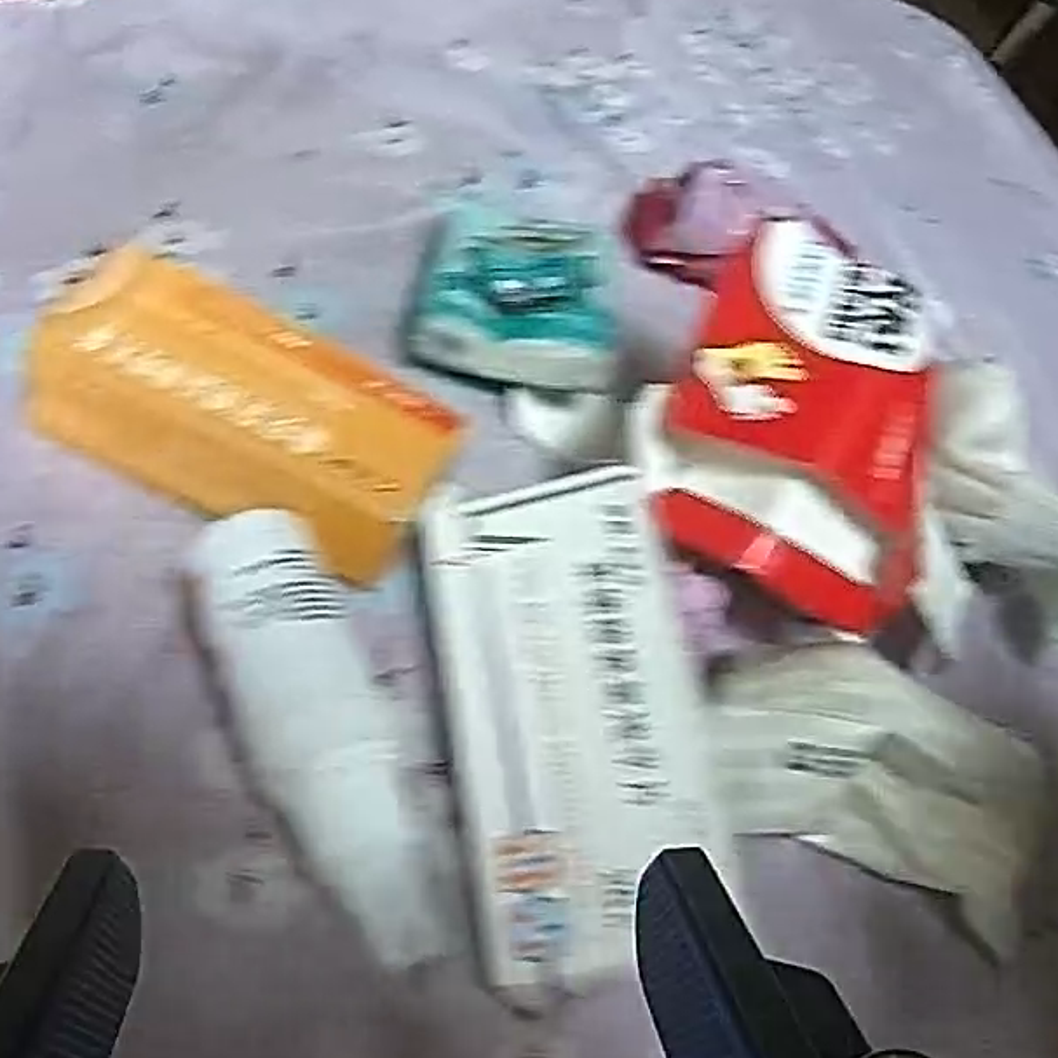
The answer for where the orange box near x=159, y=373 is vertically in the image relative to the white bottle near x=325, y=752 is up.
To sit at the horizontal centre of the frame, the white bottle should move right.
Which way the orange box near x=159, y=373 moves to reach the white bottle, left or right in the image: right.
